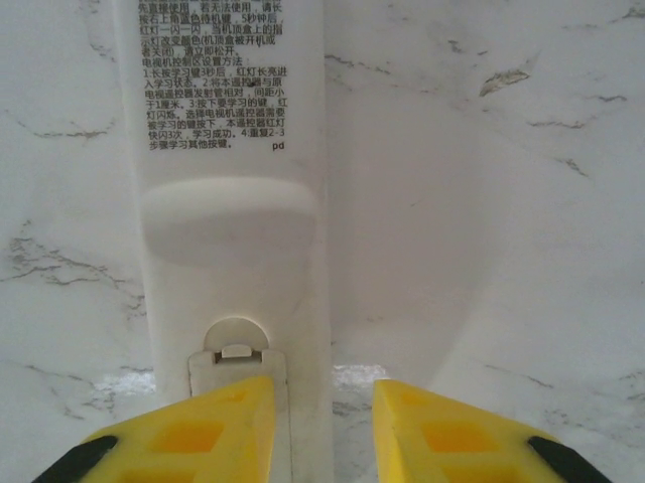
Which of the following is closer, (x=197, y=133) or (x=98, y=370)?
(x=197, y=133)

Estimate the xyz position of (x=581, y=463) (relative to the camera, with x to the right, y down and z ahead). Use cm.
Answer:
(3.7, 3.2, 5.7)

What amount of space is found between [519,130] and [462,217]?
3.0 cm

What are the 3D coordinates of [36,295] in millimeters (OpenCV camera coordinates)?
(-84, 15, 116)

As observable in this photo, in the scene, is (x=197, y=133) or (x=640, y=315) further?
(x=640, y=315)

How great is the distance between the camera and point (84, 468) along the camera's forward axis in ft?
0.181

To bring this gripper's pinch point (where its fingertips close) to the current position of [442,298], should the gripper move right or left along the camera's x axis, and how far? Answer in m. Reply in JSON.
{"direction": "right", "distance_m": 0.037}

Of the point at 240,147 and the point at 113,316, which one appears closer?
the point at 240,147

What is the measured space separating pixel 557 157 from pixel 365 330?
7.8cm

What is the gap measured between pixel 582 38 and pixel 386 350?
107 millimetres

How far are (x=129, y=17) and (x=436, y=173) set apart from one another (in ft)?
0.285

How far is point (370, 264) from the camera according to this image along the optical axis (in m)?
0.120

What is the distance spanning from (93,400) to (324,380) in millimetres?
75

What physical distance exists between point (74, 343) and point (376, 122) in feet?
0.366

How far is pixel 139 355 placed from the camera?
0.121 m

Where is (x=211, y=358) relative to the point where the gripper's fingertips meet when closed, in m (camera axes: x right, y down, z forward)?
(-0.029, -0.007, 0.007)

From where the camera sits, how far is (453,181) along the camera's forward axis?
11.6 cm

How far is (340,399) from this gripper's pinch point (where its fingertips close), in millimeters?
38

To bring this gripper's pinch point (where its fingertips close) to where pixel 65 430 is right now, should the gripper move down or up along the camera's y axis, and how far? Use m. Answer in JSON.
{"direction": "down", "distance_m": 0.023}

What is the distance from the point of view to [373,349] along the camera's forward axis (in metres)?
0.125

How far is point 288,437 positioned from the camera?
4.18 inches

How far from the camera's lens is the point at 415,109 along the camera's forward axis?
0.367 feet

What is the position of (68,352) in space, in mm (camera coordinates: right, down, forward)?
(-77, 33, 120)

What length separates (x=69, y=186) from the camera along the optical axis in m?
0.111

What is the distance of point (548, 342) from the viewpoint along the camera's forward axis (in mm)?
128
